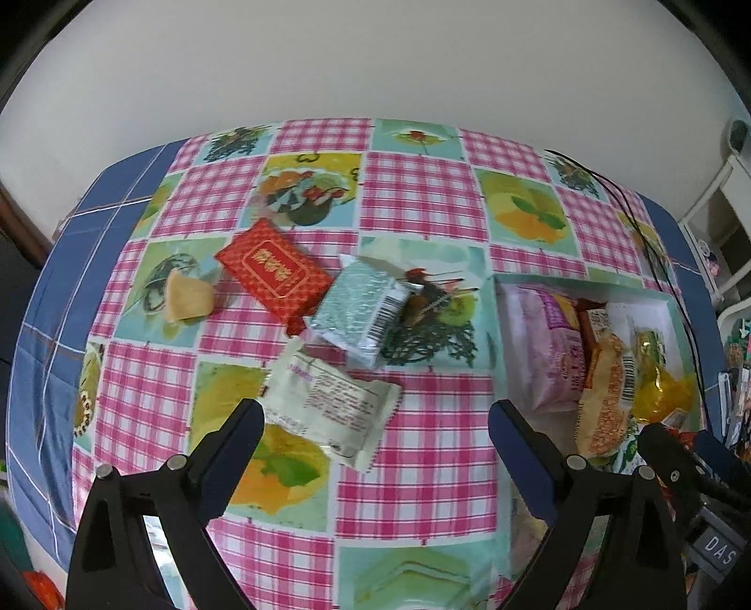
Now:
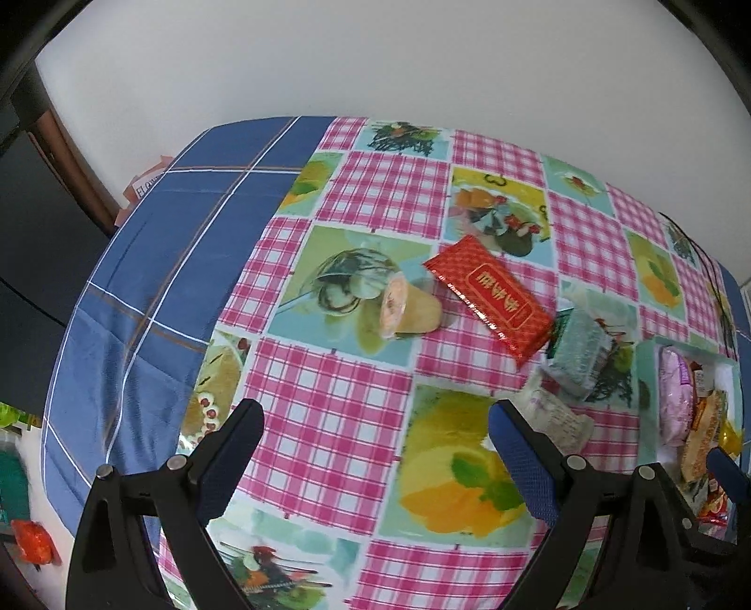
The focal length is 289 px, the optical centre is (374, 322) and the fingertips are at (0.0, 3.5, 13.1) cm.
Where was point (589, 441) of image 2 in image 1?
[398, 412]
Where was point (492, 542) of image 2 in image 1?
[283, 521]
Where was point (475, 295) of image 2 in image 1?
[248, 272]
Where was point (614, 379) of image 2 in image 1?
[440, 335]
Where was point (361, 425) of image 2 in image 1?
[164, 401]
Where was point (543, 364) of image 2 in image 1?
[311, 328]
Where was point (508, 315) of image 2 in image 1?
[276, 284]
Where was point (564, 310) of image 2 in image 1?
[346, 267]
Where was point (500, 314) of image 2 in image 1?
[268, 285]
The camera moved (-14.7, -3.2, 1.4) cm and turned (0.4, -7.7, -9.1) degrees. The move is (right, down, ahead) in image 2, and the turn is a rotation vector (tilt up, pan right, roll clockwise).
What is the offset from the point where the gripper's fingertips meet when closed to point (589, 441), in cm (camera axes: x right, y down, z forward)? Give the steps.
In image 1: (398, 412)
Lens distortion: too large to triangulate
Depth by eye ≈ 17.7 cm
Right of the camera ≈ 18.0 cm
Down from the camera ≈ 10.0 cm
Offset = (right, down, depth) − fingertips = (18.0, 10.0, 17.7) − (0.0, 3.5, 13.1) = (18.0, 6.5, 4.6) cm
Between the fingers? no
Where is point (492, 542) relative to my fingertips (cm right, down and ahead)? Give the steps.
In image 1: (283, 521)
Lens distortion: too large to triangulate
Depth by eye ≈ 15.2 cm
Right of the camera ≈ 8.6 cm
Down from the camera ≈ 16.1 cm
Offset = (right, down, depth) − fingertips = (8.6, 16.1, 15.2) − (0.0, 3.5, 13.1) = (8.6, 12.6, 2.1) cm
Between the fingers? no
